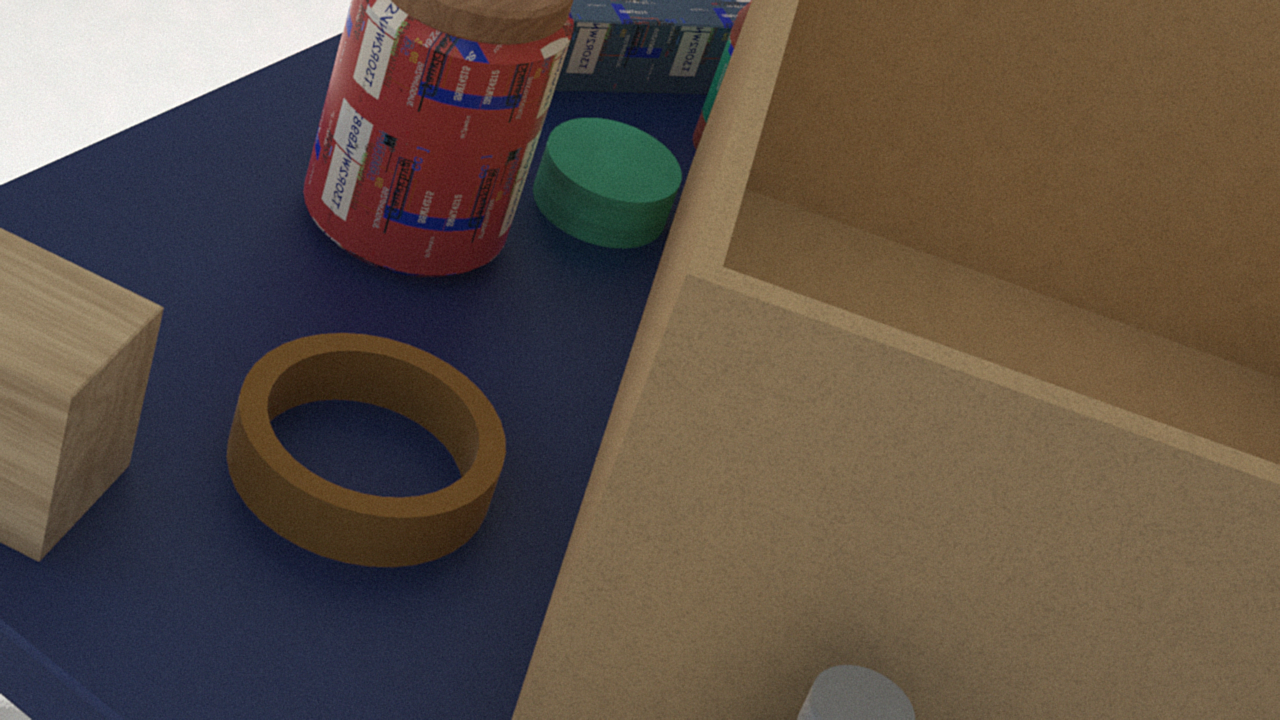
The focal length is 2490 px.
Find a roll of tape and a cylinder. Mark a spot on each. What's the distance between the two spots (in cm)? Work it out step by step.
Roll of tape: pixel (342, 510), depth: about 83.8 cm
Cylinder: pixel (606, 182), depth: about 103.1 cm
Gap in the image plane: about 15.1 cm
Depth gap = 103.1 - 83.8 = 19.3 cm
Total distance = sqrt(gap in the image plane^2 + depth gap^2) = sqrt(15.1^2 + 19.3^2) = 24.5 cm
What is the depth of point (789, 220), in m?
1.088
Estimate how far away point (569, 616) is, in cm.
73.1
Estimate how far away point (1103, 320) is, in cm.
109.9
